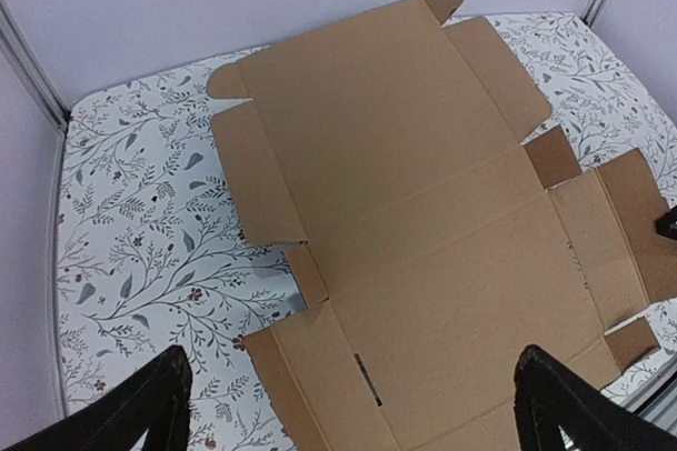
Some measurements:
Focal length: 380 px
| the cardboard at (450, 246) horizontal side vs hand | right |
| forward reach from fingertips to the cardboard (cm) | 24.3 |
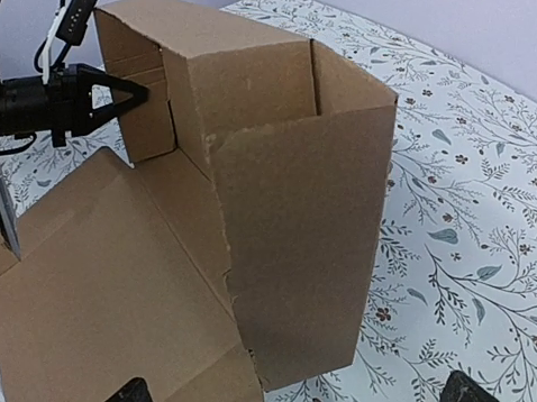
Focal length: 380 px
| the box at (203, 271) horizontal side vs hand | left |
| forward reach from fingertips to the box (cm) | 19.6 |
